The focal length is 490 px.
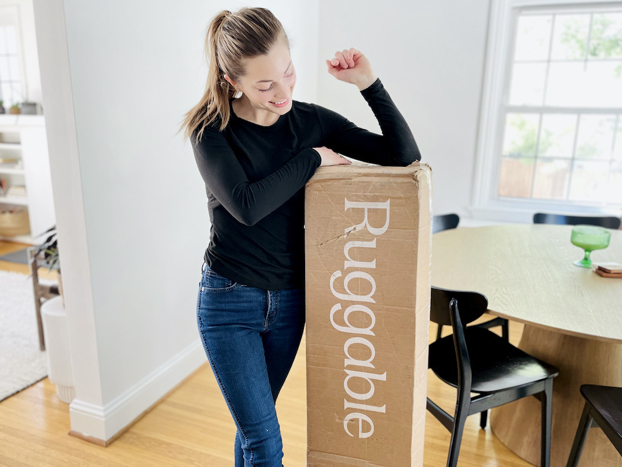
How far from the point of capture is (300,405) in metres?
2.44

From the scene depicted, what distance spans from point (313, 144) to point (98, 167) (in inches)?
45.3

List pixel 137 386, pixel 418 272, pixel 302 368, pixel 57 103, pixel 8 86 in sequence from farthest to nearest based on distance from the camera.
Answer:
pixel 8 86
pixel 302 368
pixel 137 386
pixel 57 103
pixel 418 272

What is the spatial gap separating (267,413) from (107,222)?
1.26 m

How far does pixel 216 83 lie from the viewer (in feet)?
3.75

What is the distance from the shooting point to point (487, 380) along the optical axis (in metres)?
1.74

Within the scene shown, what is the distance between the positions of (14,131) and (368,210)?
16.9 feet

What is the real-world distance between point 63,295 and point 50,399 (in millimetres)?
652

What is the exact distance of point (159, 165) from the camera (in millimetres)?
2348

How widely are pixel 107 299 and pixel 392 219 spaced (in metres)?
1.54

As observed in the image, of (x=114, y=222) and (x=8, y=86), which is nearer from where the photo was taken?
(x=114, y=222)

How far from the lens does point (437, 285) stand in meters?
1.85

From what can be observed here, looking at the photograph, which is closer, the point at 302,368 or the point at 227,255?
the point at 227,255

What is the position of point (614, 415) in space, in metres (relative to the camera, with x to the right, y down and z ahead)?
(0.90, 0.54, 1.49)

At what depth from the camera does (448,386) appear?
8.60 feet

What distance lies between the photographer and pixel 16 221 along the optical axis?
502cm

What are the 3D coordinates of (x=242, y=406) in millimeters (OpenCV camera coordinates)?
(-162, 406, 1149)

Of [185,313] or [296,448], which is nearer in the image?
[296,448]

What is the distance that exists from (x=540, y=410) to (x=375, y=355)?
51.5 inches

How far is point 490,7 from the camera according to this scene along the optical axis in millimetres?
3708

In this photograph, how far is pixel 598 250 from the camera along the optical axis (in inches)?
92.5

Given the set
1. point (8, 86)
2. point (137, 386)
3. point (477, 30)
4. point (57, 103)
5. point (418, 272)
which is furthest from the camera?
point (8, 86)

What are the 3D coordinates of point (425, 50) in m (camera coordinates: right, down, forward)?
(0.91, -1.46, 3.94)
